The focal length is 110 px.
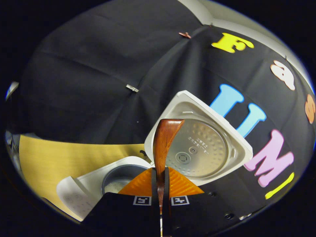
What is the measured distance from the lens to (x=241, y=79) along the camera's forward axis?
1.479ft

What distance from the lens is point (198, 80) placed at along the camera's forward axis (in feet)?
1.941

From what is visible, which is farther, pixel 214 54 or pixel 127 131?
pixel 127 131

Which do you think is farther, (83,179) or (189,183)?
(83,179)

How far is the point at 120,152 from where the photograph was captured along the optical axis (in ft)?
1.619

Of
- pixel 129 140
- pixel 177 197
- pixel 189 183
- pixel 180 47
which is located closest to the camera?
pixel 177 197

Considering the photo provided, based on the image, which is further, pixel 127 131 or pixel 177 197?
pixel 127 131

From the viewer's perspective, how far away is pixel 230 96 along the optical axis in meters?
0.501

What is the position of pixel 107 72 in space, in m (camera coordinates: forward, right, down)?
(0.647, -0.376, -0.394)

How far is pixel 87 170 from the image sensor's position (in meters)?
0.312

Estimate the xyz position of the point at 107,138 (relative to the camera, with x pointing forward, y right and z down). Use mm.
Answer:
(965, -508, 225)

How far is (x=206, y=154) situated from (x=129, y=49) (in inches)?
33.13

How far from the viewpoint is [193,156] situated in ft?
0.764

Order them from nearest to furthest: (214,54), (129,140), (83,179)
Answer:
(83,179), (214,54), (129,140)

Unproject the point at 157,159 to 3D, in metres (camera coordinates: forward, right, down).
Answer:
(0.113, -0.001, 0.053)

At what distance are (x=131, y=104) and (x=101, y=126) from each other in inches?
16.62

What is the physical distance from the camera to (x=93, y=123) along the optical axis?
0.846 metres

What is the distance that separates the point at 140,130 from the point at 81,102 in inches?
21.25

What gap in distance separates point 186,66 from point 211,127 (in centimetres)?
59.4

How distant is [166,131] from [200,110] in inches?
4.70

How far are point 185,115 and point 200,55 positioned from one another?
2.090ft

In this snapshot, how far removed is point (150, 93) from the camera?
747 mm

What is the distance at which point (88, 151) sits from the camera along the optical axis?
1.322ft
